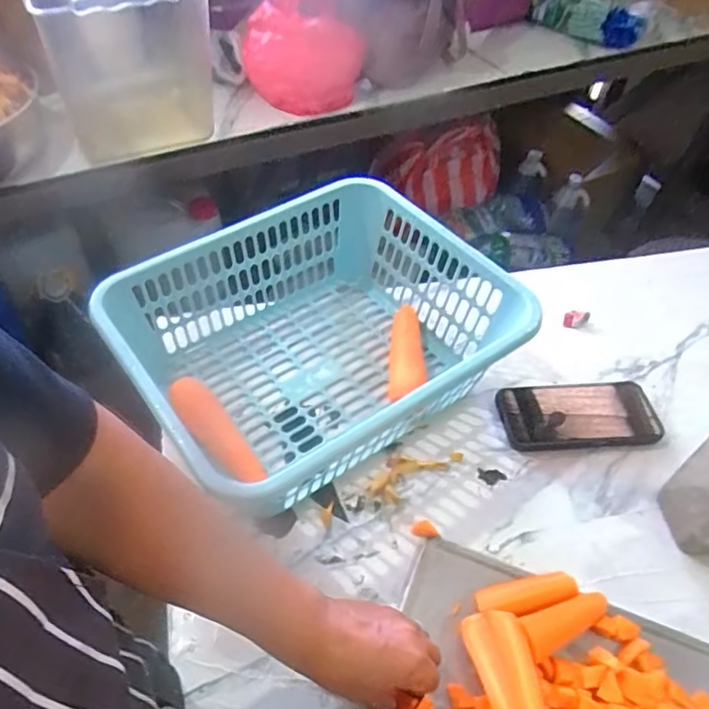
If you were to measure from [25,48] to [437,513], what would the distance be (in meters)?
1.028

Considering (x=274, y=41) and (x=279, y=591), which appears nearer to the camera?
(x=279, y=591)

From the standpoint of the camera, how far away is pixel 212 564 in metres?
0.362

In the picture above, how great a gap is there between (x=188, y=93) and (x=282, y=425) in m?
0.782

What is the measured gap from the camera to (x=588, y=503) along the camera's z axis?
61.5cm

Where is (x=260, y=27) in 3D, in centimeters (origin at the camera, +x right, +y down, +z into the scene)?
(-17.6, -59.7, 109.5)

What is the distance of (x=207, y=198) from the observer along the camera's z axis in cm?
164.7

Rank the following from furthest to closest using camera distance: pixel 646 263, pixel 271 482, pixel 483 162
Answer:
pixel 483 162 > pixel 646 263 > pixel 271 482

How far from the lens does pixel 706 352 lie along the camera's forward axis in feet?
2.624

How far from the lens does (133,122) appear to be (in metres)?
1.047

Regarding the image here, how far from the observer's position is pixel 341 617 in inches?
16.42

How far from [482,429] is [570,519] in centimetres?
13.1

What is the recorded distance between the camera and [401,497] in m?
0.598

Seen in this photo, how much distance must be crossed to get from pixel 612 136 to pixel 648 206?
0.312 metres

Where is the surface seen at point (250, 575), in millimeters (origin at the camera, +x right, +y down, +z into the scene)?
(-70, 149, 381)

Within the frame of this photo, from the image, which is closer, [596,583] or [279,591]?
[279,591]

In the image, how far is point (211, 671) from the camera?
1.564 ft

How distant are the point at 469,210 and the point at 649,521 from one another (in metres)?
1.441

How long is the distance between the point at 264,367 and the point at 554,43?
1.242 m

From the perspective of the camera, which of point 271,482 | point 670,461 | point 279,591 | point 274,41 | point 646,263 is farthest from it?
point 274,41

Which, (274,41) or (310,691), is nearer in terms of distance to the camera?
(310,691)

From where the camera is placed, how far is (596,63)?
4.723ft

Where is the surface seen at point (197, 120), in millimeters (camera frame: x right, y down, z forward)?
(-282, -417, 1049)
